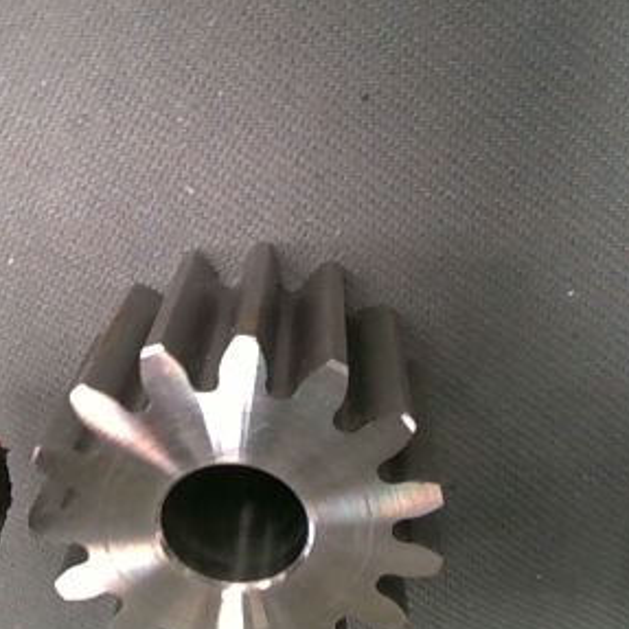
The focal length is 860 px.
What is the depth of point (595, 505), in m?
0.107
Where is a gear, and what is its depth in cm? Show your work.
Position in the image: (218, 492)
Edge pixels: (32, 522), (413, 420)
Apparent span = √((413 - 32)² + (522 - 420)²) = 394 px
True span ≈ 3.9 cm
Distance from the camera = focal length · true span / apparent span = 860 · 3.9 / 394 = 8.5 cm
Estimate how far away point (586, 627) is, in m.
0.115
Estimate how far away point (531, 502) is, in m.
0.107
